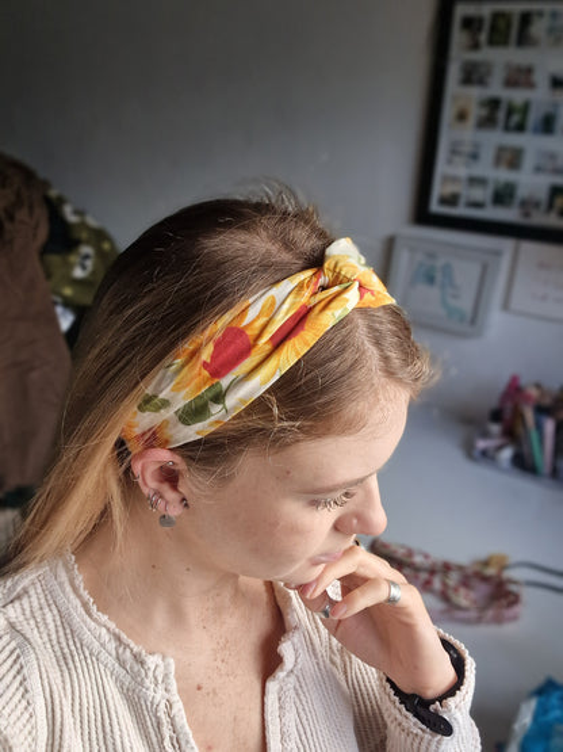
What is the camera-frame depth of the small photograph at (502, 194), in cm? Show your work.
Edge pixels: (504, 181), (504, 207)
True size parallel to the image plane ≈ 7.9 cm
Apparent size = 207 - 181 = 26 px
Focal length ≈ 700 px
Distance from the camera = focal length · true size / apparent size = 700 · 7.9 / 26 = 212.7 cm
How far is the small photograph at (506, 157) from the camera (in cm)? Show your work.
Edge pixels: (494, 157), (522, 157)
True size parallel to the image plane ≈ 8.4 cm
Apparent size = 522 - 494 = 28 px
Distance from the camera = focal length · true size / apparent size = 700 · 8.4 / 28 = 210.0 cm
